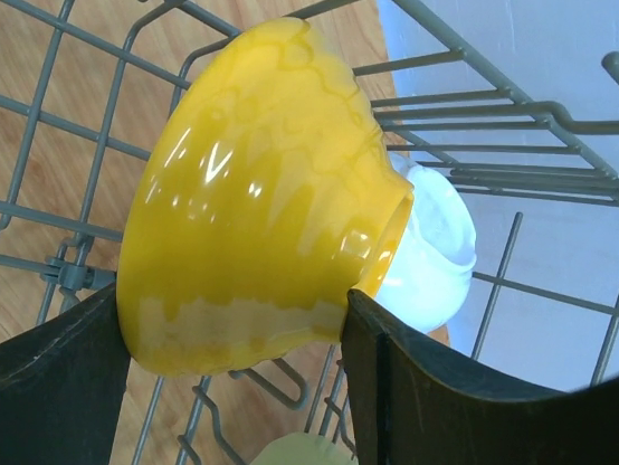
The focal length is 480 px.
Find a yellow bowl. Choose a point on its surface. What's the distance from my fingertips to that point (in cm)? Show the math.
Where the fingertips would meet: pixel (236, 296), depth ≈ 14.9 cm
Yellow bowl: pixel (272, 205), depth ≈ 11.8 cm
Ahead = object depth - fingertip depth = 11.8 - 14.9 = -3.1 cm
Right of the fingertips ≈ 1.0 cm
Down from the fingertips ≈ -2.6 cm
Distance = √(ahead² + right² + down²) = √((-3.1)² + 1.0² + (-2.6)²) = 4.2 cm
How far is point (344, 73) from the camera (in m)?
0.134
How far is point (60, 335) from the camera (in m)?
0.101
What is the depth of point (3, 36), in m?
0.221
